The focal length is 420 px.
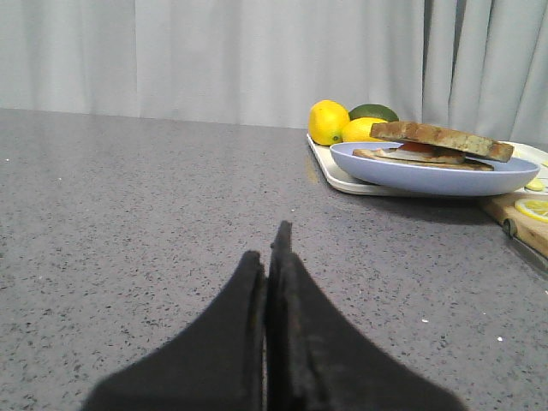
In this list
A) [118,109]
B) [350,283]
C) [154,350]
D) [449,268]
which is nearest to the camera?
[154,350]

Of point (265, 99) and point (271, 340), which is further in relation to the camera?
point (265, 99)

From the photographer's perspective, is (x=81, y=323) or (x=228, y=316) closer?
(x=228, y=316)

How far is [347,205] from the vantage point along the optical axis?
441 mm

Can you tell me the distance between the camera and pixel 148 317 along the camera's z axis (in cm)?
25.4

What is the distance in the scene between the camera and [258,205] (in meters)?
0.43

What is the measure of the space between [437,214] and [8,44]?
0.74m

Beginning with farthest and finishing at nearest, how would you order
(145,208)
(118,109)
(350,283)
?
(118,109) > (145,208) > (350,283)

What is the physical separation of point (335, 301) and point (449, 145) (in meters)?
0.23

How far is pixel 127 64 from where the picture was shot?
73.9 centimetres

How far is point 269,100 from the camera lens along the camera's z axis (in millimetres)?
775

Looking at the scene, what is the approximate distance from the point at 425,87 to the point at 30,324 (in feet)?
2.36

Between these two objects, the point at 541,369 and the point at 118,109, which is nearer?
the point at 541,369

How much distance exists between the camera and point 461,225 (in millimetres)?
411

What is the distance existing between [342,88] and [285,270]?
70.6 centimetres

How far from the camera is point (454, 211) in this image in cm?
44.3

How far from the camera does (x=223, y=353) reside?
0.223ft

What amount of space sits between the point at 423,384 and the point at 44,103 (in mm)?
846

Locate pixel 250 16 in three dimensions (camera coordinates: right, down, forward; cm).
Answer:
(-4.2, -29.1, 72.3)

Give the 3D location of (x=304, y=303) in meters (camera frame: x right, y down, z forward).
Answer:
(0.006, 0.025, 0.088)

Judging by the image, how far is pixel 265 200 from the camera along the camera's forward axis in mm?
440

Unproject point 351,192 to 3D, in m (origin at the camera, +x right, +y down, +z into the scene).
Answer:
(0.085, 0.006, 0.466)

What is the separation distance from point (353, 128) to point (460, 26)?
32.4 centimetres
